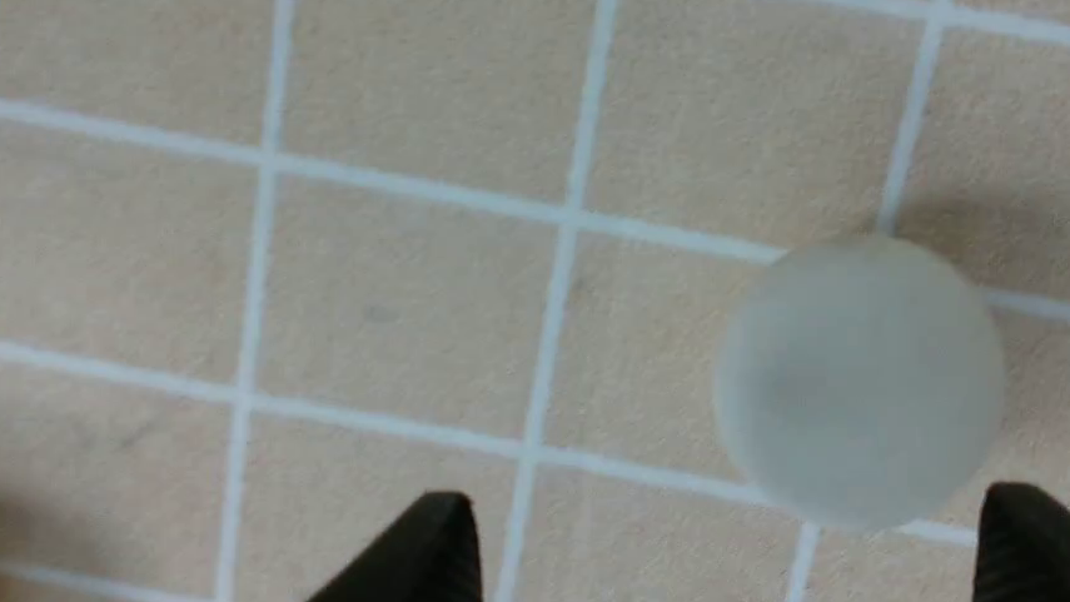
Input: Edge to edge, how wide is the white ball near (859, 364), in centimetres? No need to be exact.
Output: About 4 cm
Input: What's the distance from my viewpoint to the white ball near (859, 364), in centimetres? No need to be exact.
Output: About 15 cm
